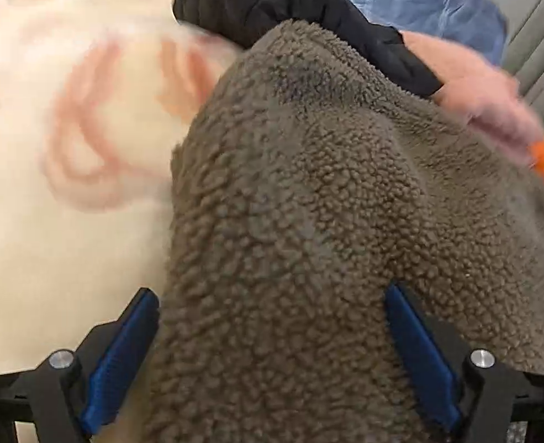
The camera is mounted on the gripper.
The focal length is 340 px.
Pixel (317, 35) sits 19 cm from the camera.
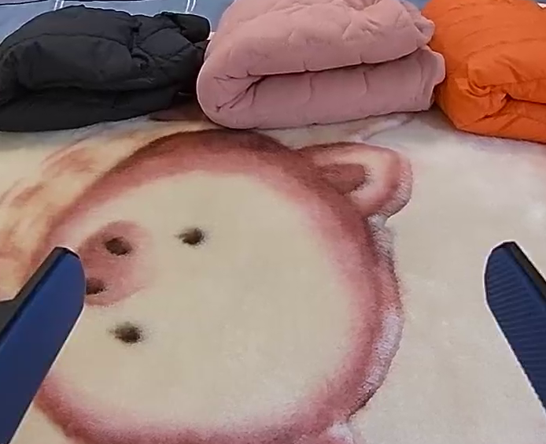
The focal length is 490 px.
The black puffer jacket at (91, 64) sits 43 cm from the camera.
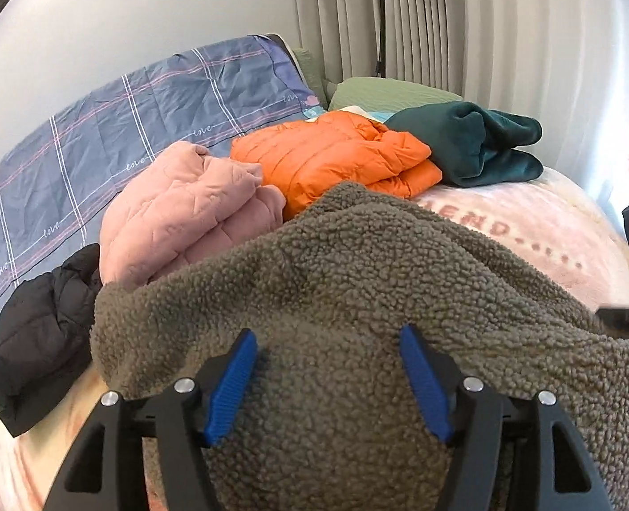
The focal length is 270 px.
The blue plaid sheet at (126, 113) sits 68 cm from the camera.
